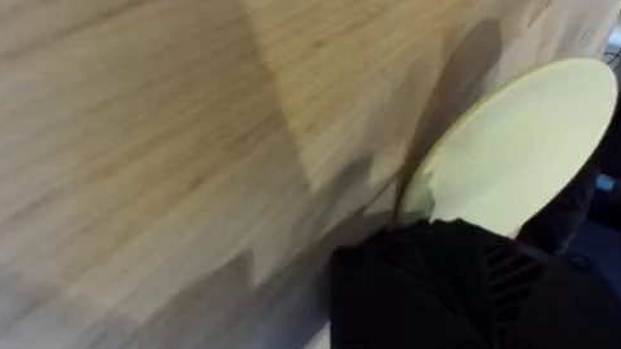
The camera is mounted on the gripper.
(1) How far away does the spot at pixel (302,78) sit from the point where this was shot?
Solution: Approx. 0.104 m.
(2) Along the viewing direction, how far away is the spot at pixel (382,125)?
Solution: Approx. 0.147 m.
(3) How far off is the spot at pixel (519,78) from whoever took this picture?
Solution: Approx. 0.168 m.
(4) How far from the camera would you say the spot at pixel (209,253) is?
Solution: Approx. 0.099 m.
